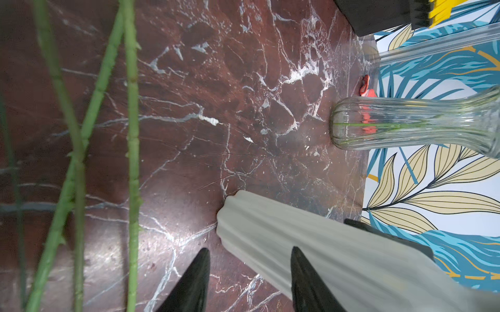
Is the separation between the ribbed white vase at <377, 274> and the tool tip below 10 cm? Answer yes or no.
yes
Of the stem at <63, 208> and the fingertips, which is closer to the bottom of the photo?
The fingertips are closer to the bottom edge than the stem at <63, 208>.
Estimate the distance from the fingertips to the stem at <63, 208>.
Looks like 10.5 cm.
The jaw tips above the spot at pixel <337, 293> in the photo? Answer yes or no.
Yes.
